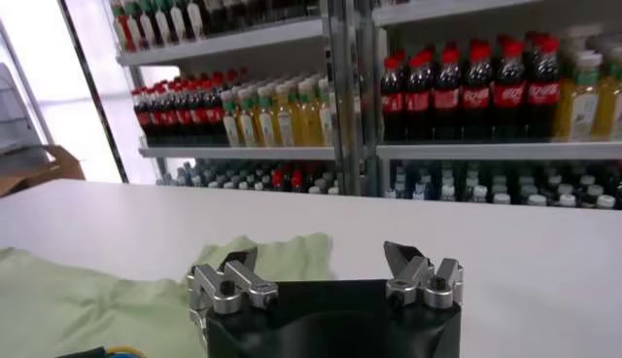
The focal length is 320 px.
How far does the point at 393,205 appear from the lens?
46.1cm

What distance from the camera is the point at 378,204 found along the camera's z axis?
18.49 inches

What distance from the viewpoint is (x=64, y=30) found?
7.093 feet

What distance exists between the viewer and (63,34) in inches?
85.57

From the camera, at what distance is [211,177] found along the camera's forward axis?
1324 millimetres

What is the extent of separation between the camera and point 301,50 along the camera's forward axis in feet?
4.085

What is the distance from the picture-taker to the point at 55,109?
8.213 ft

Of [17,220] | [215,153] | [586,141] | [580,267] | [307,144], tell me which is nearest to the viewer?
[580,267]

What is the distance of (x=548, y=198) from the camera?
887 millimetres

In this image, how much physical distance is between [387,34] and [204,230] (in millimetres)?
819

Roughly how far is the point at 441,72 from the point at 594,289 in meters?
0.666

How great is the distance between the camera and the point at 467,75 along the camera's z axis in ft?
2.640

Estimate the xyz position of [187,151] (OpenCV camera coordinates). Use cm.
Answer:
(-48.1, -12.0, 121.5)

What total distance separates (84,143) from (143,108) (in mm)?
1729

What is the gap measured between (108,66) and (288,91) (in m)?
1.803

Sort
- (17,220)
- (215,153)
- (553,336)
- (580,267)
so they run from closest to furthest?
(553,336) → (580,267) → (17,220) → (215,153)

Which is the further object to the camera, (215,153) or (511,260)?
(215,153)

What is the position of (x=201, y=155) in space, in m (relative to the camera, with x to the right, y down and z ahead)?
(-0.420, -0.103, 1.198)

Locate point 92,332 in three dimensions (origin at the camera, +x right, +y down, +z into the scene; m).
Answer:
(-0.217, 0.146, 0.313)

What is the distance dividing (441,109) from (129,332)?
0.817 m

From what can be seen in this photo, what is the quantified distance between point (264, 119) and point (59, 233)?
0.658 metres

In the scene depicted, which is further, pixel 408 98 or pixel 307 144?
pixel 307 144

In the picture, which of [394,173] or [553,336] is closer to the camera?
[553,336]
